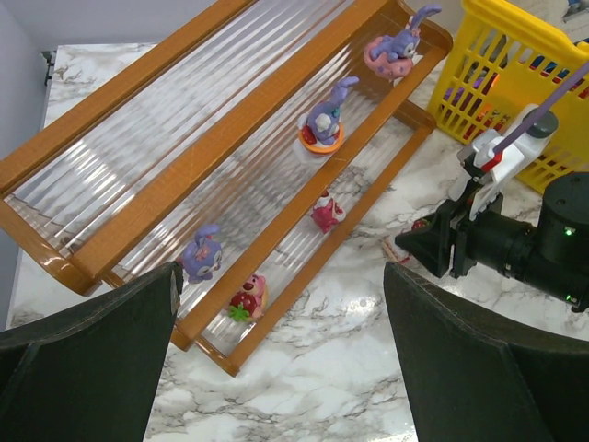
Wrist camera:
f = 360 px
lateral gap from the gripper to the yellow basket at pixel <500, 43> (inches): right by 10
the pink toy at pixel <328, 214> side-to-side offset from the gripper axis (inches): right by 2
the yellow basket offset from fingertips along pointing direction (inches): 14
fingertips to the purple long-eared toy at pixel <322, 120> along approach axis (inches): 8
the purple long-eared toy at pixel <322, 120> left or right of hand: right
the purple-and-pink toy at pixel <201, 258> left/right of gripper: left
